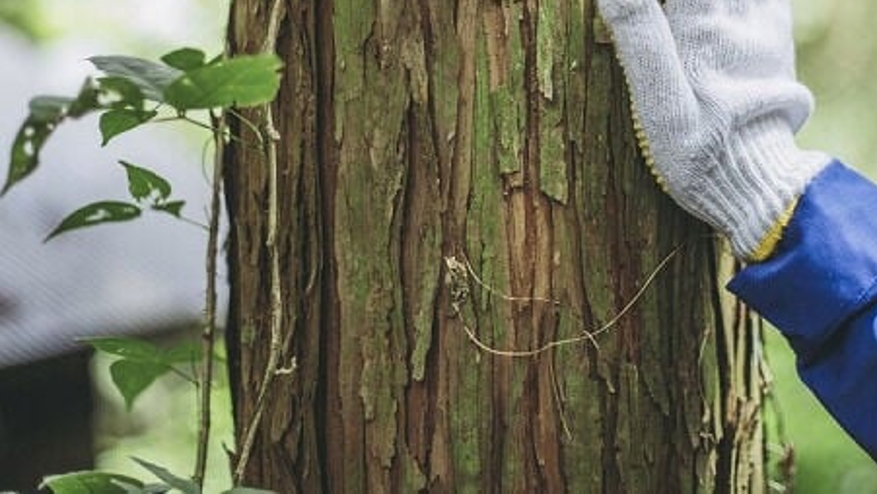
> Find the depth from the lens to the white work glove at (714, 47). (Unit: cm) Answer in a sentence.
The z-distance from the camera to the white work glove at (714, 47) is 77.7 centimeters.
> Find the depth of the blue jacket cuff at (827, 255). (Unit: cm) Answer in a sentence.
The z-distance from the camera to the blue jacket cuff at (827, 255) is 75.3 centimeters.
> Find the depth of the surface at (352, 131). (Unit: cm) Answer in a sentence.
The z-distance from the camera to the surface at (352, 131) is 76.5 centimeters.
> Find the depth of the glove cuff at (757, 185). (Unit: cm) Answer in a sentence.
The z-distance from the camera to the glove cuff at (757, 185) is 76.8 centimeters.
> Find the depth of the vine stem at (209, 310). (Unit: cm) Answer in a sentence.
The z-distance from the camera to the vine stem at (209, 310) is 76.3 centimeters.
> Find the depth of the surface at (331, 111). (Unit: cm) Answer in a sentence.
The z-distance from the camera to the surface at (331, 111) is 76.9 centimeters.
